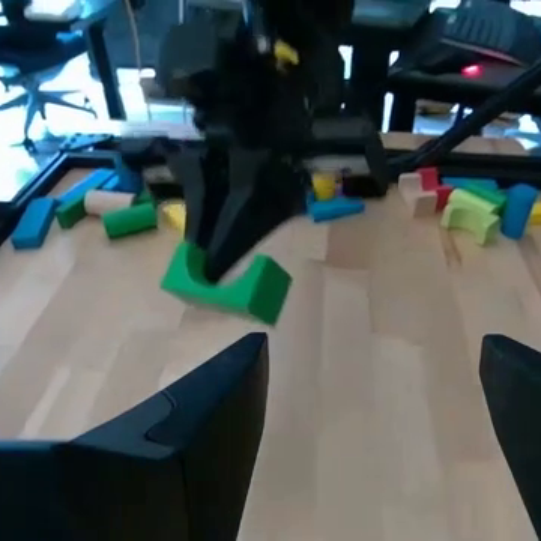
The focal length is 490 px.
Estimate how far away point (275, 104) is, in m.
0.292
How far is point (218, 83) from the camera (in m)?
0.266
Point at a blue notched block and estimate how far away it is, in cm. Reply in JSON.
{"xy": [32, 230], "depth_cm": 56.1}
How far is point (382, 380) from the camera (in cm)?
42.8
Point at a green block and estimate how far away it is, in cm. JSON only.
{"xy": [131, 220], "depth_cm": 56.8}
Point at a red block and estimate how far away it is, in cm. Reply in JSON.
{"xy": [429, 172], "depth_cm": 66.6}
